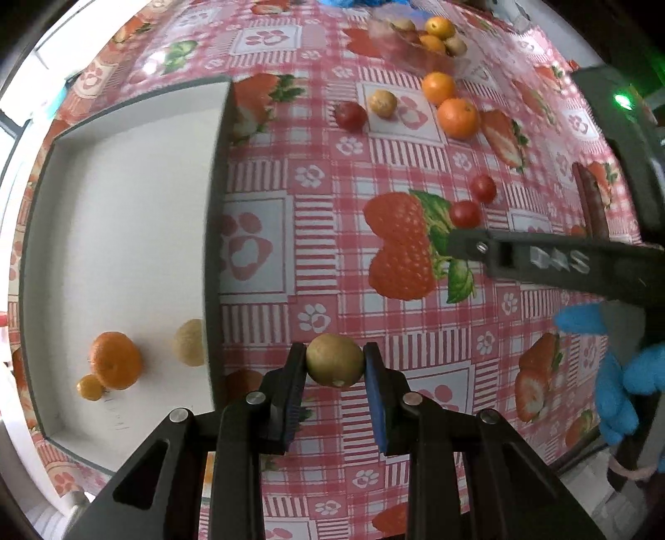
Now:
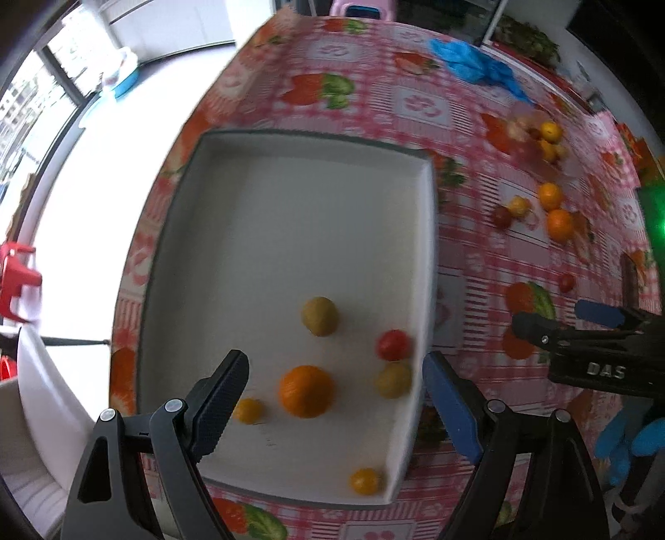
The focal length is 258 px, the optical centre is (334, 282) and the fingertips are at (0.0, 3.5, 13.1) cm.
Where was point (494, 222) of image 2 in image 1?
[340, 125]
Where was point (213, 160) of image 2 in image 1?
[71, 155]
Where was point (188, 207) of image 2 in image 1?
[47, 206]
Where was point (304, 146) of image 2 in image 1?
[124, 117]
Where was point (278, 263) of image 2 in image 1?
[101, 233]
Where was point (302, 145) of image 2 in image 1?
[122, 116]
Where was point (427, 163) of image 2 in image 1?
[226, 84]
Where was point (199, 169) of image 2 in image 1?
[55, 170]
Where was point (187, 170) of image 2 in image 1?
[44, 175]
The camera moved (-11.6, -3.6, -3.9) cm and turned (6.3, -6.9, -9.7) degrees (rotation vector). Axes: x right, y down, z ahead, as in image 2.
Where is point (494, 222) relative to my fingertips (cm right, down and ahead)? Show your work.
Match in image 1: (340, 125)
Lens distortion: too large to triangulate
Depth by eye ≈ 21.5 cm
Right of the camera ≈ 15.8 cm
Down from the camera ≈ -6.0 cm
From the fingertips = (right, down, depth) - fingertips = (15.8, -6.0, 21.5) - (0.0, 3.5, 13.1) = (15.8, -9.5, 8.4) cm
Would the fingertips close on that exact spot? no
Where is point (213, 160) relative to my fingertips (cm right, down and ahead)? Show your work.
Match in image 1: (71, 155)
Lens distortion: too large to triangulate
Depth by eye ≈ 21.1 cm
Right of the camera ≈ -11.8 cm
Down from the camera ≈ -12.0 cm
From the fingertips = (right, down, depth) - fingertips = (-11.8, -12.0, 21.1) - (0.0, 3.5, 13.1) = (-11.8, -15.5, 8.0) cm
Would the fingertips close on that exact spot? no
